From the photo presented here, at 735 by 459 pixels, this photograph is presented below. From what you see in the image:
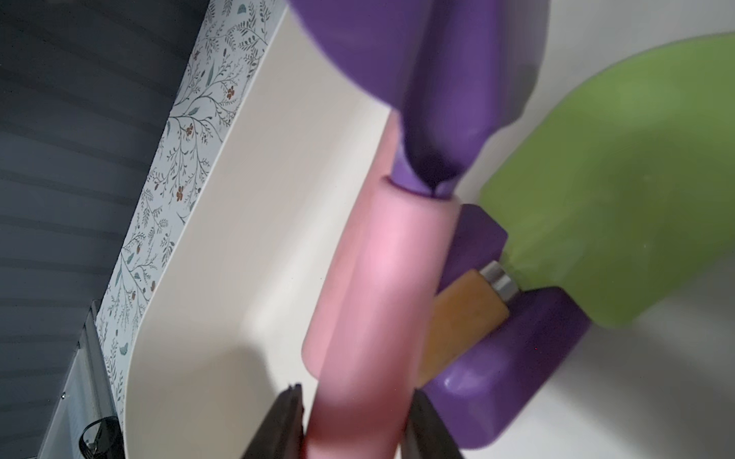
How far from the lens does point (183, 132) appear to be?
0.405 meters

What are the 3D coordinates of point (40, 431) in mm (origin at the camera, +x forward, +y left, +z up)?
(557, 540, -310)

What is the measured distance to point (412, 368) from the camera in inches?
2.89

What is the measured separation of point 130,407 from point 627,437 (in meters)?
0.232

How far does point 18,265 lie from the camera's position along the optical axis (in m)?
0.436

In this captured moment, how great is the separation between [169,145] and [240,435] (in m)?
0.355

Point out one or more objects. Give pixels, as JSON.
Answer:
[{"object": "purple shovel", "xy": [410, 19]}]

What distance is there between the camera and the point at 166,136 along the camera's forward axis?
0.440 metres

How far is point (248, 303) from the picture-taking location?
23.6 centimetres

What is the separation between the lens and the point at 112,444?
0.365 meters

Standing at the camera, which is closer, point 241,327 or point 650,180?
point 650,180

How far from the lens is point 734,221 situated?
4.22 inches

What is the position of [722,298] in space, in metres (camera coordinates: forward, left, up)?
(0.109, -0.107, -0.019)

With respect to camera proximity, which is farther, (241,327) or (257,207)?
(241,327)

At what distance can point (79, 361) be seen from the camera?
19.56 inches

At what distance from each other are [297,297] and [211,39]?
0.345 meters

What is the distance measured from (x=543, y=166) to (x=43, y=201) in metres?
0.563

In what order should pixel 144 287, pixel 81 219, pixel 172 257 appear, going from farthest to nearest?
pixel 81 219 → pixel 144 287 → pixel 172 257
